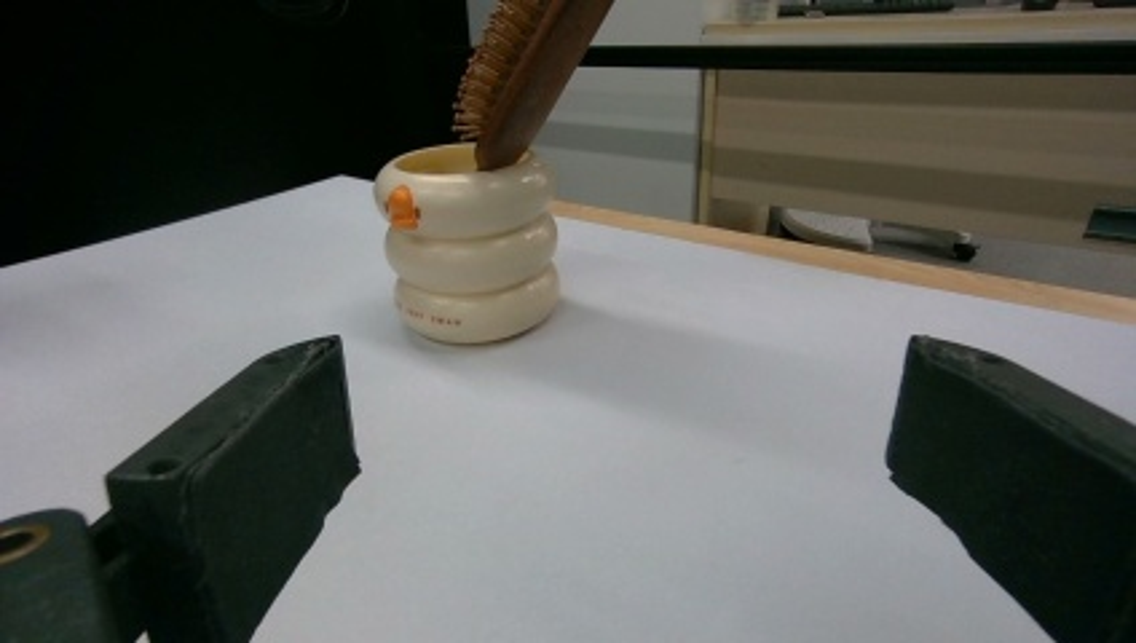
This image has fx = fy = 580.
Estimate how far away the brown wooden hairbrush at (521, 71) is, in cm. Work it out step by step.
True size ≈ 4.4 cm
Edges: (479, 48), (558, 92)
Size in the image = √((558 - 479)² + (92 - 48)²) = 90 px
Depth = focal length · true size / size in the image = 580 · 4.4 / 90 = 28.4 cm
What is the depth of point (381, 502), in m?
0.234
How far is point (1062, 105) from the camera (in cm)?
106.5
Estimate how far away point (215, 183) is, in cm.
136.7
